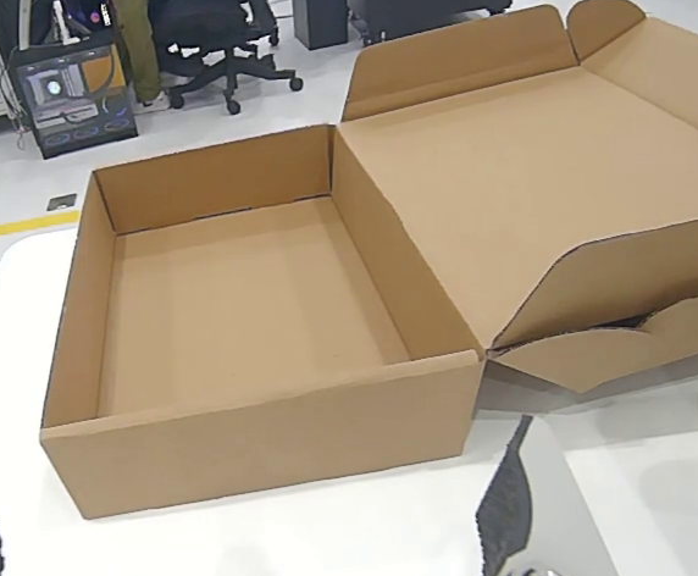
Input: Find the depth of the box located at [245, 294].
Output: ~43.8 cm
Input: Find the depth of point [228, 289].
Output: ~44.4 cm
Input: Find the depth of point [550, 115].
Output: ~48.5 cm
Input: Find the depth of point [618, 250].
Output: ~26.4 cm
Input: Find the depth of point [234, 31].
Output: ~293.4 cm
Input: Find the depth of point [227, 256].
Output: ~48.0 cm
Input: Checking: how far is point [691, 476] from my camera right now?
Output: ~30.6 cm
